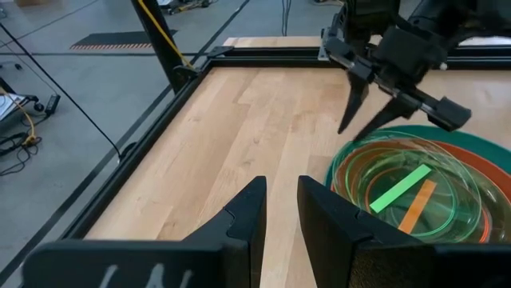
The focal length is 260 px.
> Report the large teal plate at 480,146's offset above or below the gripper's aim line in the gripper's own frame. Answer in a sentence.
The up/down move of the end effector in its own frame that lines it up with the large teal plate at 480,146 is 6.0 cm down.
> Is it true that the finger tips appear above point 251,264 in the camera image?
Yes.
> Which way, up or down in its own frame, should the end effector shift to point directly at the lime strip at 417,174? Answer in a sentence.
For pointing at the lime strip at 417,174, the required vertical shift in the gripper's own frame is down.
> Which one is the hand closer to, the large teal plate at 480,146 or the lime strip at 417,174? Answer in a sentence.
Checking the large teal plate against the lime strip at 417,174, the one nearer my gripper is the lime strip.
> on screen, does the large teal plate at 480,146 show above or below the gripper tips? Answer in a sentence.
The large teal plate at 480,146 appears above the gripper tips in the 2D image.
